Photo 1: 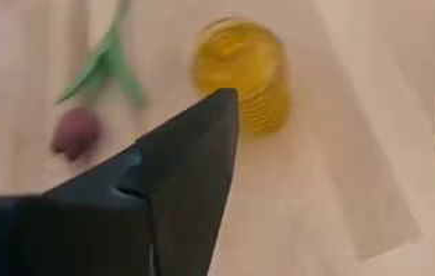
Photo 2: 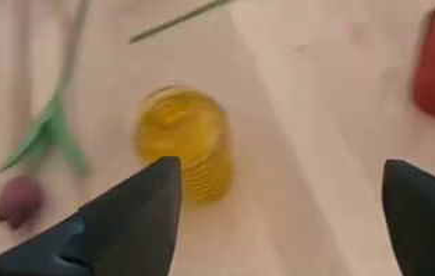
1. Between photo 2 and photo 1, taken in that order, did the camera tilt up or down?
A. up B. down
B.
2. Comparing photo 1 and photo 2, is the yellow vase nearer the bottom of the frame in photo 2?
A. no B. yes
B.
